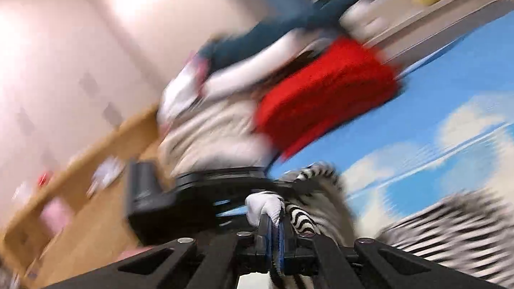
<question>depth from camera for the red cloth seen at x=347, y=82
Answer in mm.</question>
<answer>872 millimetres.</answer>
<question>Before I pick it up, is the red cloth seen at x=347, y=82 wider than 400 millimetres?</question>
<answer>no</answer>
